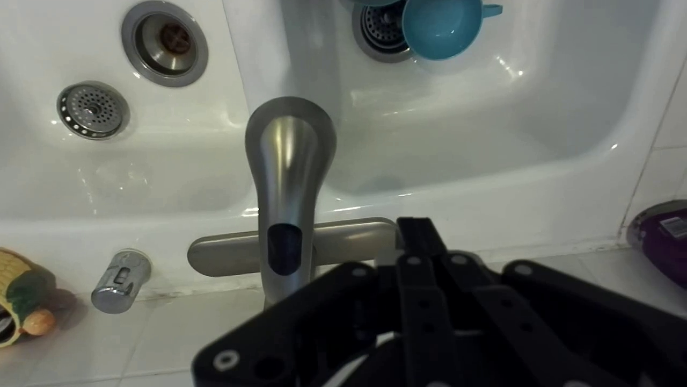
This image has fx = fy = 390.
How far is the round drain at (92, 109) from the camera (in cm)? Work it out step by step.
Actual size ≈ 8.1 cm
Opposite edges: (92, 82), (92, 138)
Size in the image = 138 − 82 = 56 px
Distance from the camera = focal length × actual size ÷ size in the image = 390 × 8.1 ÷ 56 = 56.4 cm
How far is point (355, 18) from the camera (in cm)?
54.7
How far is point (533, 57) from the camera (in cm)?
57.9
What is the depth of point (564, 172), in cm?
47.5
